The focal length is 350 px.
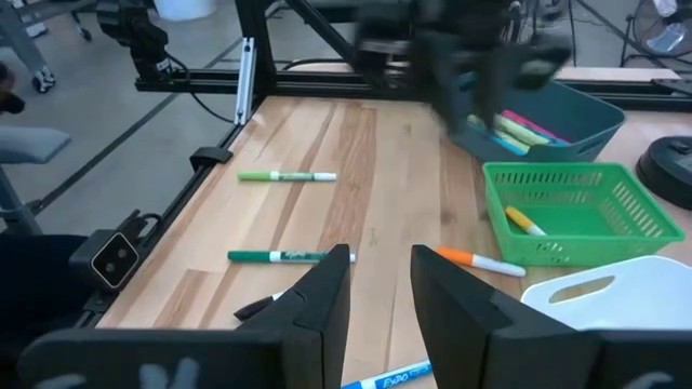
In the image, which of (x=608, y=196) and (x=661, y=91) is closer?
(x=608, y=196)

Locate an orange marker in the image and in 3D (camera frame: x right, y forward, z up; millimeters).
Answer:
[487, 262], at (139, 347, -65)

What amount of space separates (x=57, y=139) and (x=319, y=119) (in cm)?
51.6

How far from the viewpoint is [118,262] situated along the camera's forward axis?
1.121 ft

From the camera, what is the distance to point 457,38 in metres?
0.273

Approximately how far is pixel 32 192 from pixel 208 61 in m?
1.613

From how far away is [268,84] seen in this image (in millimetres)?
655

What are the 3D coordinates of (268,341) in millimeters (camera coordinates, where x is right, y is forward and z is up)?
(-8, 35, -15)

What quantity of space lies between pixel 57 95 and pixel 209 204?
3043 mm

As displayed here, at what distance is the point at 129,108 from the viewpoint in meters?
2.403

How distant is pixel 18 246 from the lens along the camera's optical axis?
650 mm

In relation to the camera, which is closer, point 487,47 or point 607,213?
point 487,47

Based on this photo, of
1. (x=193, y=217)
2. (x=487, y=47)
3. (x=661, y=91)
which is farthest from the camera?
(x=661, y=91)

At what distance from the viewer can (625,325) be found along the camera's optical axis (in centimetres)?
29.2

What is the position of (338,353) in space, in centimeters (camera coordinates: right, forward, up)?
(-0.2, 7.9, -3.6)

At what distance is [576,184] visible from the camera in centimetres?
39.1

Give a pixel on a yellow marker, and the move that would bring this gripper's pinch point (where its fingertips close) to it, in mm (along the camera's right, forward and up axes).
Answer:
[527, 222], offset (188, 276, -10)

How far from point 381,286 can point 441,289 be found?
0.272m

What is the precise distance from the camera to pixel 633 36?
263.1cm
